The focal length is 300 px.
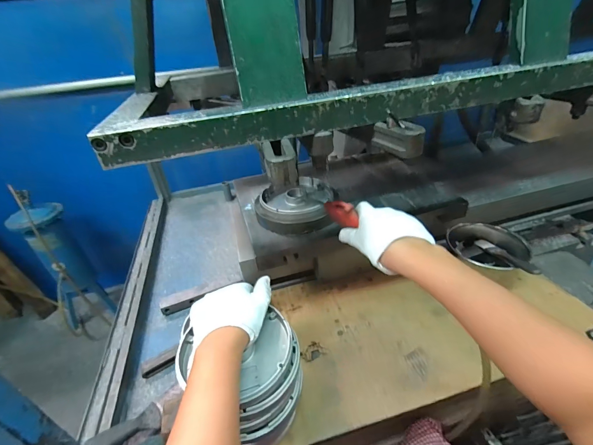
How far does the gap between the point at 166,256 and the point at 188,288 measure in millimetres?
225

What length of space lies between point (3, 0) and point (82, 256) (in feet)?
3.96

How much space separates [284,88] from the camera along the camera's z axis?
1.030 feet

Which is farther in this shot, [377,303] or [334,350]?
[377,303]

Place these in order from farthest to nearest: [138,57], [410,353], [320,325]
[320,325]
[410,353]
[138,57]

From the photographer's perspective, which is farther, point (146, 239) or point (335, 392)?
point (146, 239)

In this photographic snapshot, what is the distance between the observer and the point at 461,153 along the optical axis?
130.9cm

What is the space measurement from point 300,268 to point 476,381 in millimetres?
357

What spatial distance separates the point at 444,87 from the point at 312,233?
11.61 inches

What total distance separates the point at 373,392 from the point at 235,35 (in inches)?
20.10

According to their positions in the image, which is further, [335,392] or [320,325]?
[320,325]

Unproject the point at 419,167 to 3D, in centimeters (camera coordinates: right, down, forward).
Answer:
(35.7, -15.9, 86.5)

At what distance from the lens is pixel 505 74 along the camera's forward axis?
36.0 centimetres

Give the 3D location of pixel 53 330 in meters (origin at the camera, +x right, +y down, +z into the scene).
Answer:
(-1.302, 0.576, 1.590)

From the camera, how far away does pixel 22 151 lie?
5.137 ft

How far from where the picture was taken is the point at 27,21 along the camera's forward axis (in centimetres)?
133.9

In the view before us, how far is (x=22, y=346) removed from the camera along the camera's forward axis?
60.15 inches

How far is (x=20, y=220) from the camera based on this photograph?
1.31 m

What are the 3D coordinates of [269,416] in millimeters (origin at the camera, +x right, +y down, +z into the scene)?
(-32, 227, 347)

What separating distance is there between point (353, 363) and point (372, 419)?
0.08 m

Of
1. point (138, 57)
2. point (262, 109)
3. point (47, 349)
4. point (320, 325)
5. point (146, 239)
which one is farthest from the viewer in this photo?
point (47, 349)

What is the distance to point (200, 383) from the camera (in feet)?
0.95

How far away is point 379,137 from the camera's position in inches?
13.76
